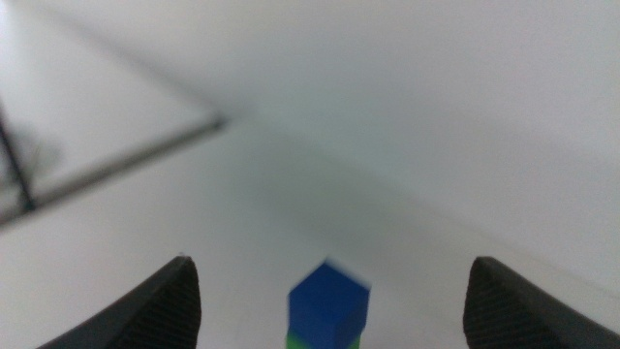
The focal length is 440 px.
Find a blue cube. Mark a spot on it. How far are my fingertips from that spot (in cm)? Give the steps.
Where the fingertips would meet: pixel (334, 290), depth ≈ 11.9 cm
Blue cube: pixel (329, 305), depth ≈ 33.9 cm
Ahead = object depth - fingertip depth = 33.9 - 11.9 = 22.0 cm
Right of the fingertips ≈ 0.9 cm
Down from the fingertips ≈ 7.1 cm
Distance = √(ahead² + right² + down²) = √(22.0² + 0.9² + 7.1²) = 23.1 cm
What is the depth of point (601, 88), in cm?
44.5
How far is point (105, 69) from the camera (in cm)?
106.3
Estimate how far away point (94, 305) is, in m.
0.521
